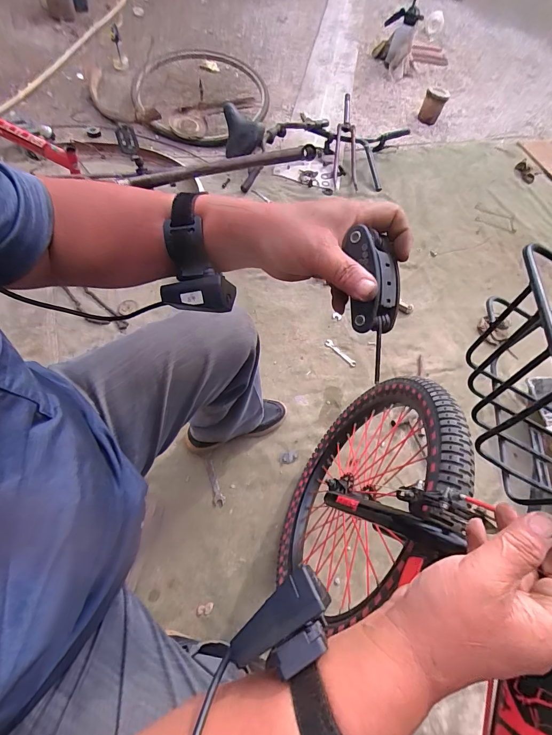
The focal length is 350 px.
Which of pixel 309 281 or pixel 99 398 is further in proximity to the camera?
pixel 309 281

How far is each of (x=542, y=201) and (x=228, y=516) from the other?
1.841 metres

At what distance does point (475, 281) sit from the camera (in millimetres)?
1310

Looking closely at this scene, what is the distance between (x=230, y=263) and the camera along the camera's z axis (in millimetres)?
338

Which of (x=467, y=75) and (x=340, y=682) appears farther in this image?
(x=467, y=75)

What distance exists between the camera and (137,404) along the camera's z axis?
1.499ft

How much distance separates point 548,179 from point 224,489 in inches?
76.30

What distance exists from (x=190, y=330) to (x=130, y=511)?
23.8 cm

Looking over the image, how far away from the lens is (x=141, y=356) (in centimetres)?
47.6

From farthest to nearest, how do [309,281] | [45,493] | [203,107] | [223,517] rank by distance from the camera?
1. [203,107]
2. [309,281]
3. [223,517]
4. [45,493]

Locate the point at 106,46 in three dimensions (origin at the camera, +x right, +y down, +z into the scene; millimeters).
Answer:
(-846, -1605, 1749)

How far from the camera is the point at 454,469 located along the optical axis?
0.445m

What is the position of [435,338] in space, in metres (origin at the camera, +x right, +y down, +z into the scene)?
(0.539, -0.097, 1.184)

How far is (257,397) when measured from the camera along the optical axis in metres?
0.761

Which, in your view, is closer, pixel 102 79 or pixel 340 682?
pixel 340 682

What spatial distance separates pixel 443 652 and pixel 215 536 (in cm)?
70.6

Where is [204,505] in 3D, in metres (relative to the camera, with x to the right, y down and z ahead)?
(-0.172, 0.331, 0.840)

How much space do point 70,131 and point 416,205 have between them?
1.486 meters

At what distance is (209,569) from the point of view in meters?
0.785

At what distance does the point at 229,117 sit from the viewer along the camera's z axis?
1.450 metres

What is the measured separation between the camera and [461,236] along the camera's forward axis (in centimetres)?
143.2

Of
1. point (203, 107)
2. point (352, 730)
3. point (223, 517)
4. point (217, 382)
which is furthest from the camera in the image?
point (203, 107)

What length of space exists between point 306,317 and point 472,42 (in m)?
2.113
